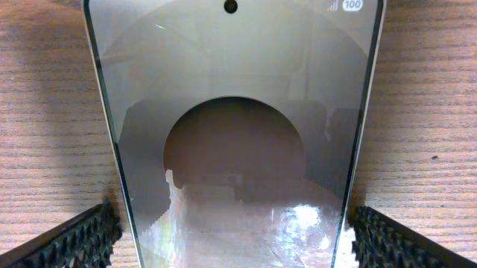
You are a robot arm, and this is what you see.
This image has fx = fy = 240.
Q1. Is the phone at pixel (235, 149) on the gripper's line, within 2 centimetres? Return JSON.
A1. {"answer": false}

